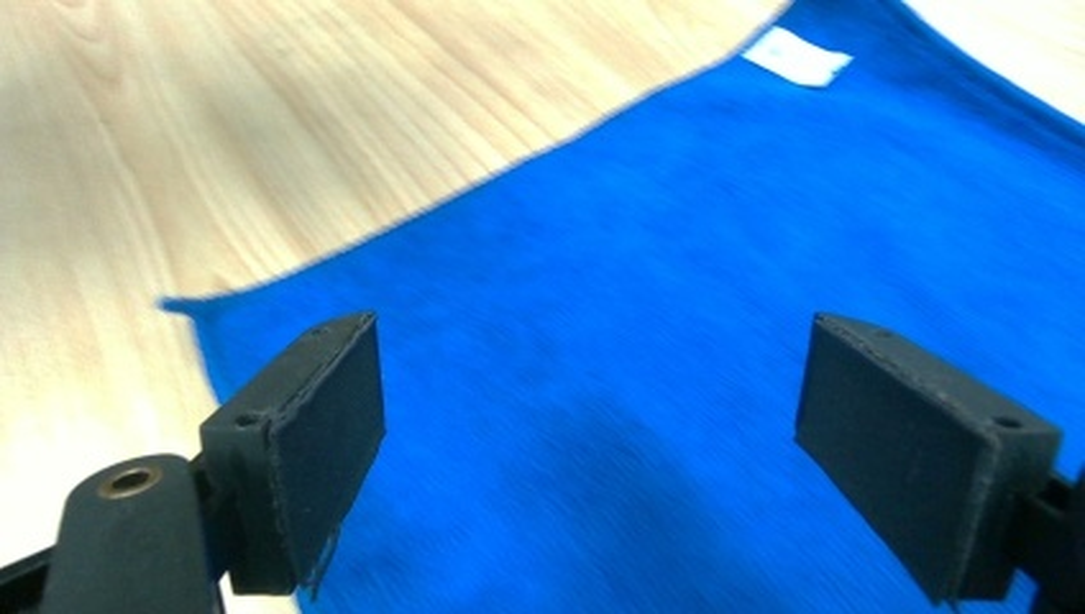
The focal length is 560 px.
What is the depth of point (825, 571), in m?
0.13
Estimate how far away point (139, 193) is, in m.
0.21
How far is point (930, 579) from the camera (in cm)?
7.0
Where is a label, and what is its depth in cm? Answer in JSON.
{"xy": [797, 55], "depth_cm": 24.3}
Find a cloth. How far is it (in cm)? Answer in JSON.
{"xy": [641, 318], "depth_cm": 17.3}
